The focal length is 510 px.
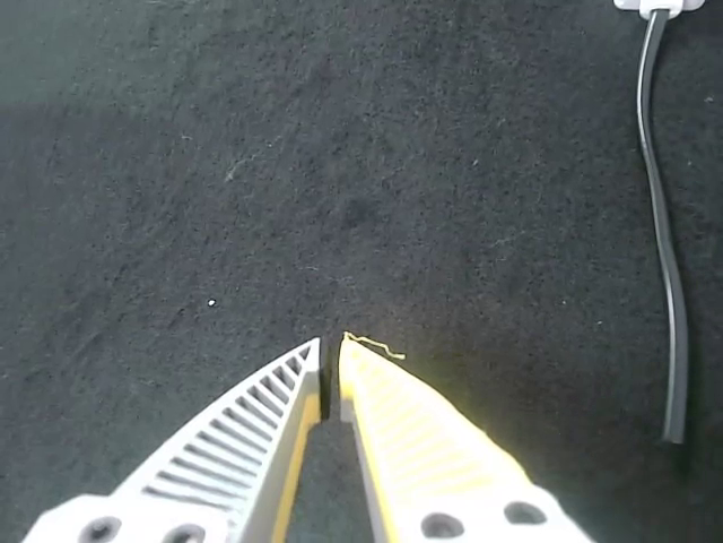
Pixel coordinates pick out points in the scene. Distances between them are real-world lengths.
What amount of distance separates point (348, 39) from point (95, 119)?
0.384ft

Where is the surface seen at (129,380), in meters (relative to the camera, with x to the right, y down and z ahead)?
(-0.078, 0.041, 0.183)

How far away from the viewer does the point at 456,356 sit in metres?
0.155

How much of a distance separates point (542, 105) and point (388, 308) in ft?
0.280

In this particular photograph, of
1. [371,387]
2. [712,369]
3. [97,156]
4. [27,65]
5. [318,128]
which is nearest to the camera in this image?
[371,387]

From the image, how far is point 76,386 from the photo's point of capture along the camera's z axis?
0.619 feet

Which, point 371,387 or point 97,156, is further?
point 97,156

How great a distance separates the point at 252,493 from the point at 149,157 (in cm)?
16.7

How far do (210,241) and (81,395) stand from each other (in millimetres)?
72

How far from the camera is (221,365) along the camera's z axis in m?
0.175

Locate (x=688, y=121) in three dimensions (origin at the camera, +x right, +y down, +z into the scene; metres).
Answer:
(0.104, -0.044, 0.158)

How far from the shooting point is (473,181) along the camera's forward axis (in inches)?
6.72

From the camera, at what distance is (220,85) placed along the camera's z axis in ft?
0.703

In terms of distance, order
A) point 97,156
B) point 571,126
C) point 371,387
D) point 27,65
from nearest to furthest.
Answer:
point 371,387 → point 571,126 → point 97,156 → point 27,65

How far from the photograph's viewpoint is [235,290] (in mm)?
183

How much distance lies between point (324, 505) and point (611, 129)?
146mm

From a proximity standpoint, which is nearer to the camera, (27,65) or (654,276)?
(654,276)

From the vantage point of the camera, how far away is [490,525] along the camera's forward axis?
0.242ft

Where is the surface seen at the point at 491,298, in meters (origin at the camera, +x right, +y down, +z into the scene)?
(0.044, 0.010, 0.157)

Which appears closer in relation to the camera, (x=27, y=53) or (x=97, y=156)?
(x=97, y=156)

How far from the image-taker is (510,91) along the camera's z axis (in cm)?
17.8

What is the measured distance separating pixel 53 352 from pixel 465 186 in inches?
6.46

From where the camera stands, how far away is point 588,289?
151 millimetres
